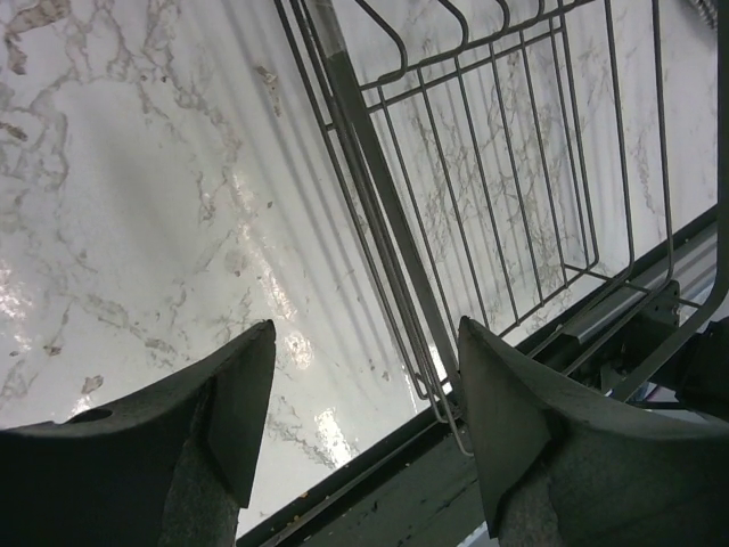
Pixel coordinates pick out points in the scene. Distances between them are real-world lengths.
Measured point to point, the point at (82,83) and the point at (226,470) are 18.6 cm apart.
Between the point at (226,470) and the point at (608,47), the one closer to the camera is the point at (226,470).
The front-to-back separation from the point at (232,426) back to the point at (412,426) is 24.4 cm.
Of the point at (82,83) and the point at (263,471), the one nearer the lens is the point at (82,83).
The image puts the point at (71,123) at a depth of 19.6 cm.
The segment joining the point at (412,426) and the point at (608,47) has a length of 35.6 cm.
